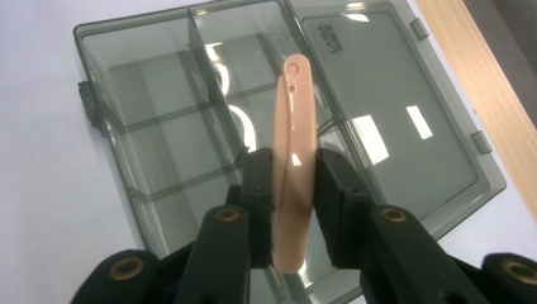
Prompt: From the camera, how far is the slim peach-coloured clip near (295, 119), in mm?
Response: about 85 mm

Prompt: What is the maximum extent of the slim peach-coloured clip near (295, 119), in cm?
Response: about 7.2 cm

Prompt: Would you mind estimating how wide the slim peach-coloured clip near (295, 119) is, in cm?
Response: about 1.3 cm

